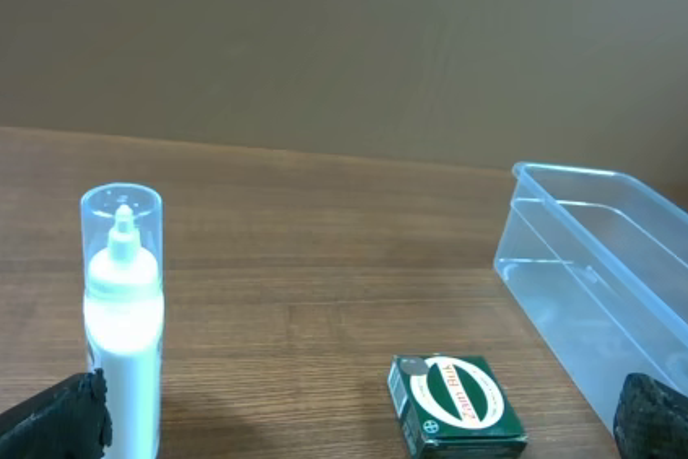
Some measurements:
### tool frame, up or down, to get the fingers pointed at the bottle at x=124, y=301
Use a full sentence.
In gripper coordinates, pointing straight at the bottle at x=124, y=301 requires the gripper to move down.

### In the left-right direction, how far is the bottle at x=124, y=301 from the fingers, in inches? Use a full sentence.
In the left-right direction, the bottle at x=124, y=301 is displaced from the claw by 3.6 inches to the left.

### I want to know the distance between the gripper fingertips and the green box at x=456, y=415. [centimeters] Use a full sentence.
The green box at x=456, y=415 sits 21.7 centimeters from the gripper's fingertips.

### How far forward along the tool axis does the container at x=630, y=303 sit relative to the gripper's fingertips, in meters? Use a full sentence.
The along-axis distance from the fingertips to the container at x=630, y=303 works out to 0.198 meters.

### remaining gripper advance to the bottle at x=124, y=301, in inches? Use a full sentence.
Along the gripper's pointing direction, the bottle at x=124, y=301 lies ahead of the fingertips by 3.7 inches.

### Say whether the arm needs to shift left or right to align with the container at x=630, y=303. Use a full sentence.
The lateral correction needed for the container at x=630, y=303 is to the right.

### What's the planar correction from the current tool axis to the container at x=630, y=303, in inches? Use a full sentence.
To center the container at x=630, y=303 on the tool axis, the gripper moves 6.5 inches to the right and 4.8 inches down.

